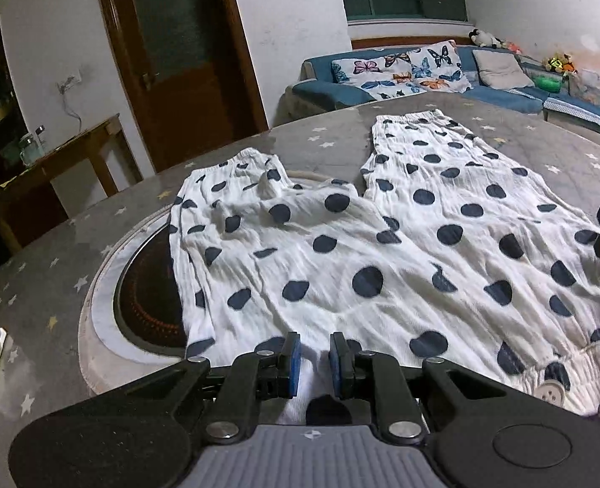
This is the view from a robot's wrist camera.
### Find the distance between the point at [157, 60] and the camera. (Unit: metres) Digits only.
1.85

### how far between the point at [428, 51] and the blue sofa near [492, 96]
(Unit: metres) Digits only.
0.61

### the depth at the blue sofa near [492, 96], in metres? Digits only.
1.83

### Compare the depth of the point at [65, 193] and the point at [539, 278]. Which is farther?
point at [65, 193]

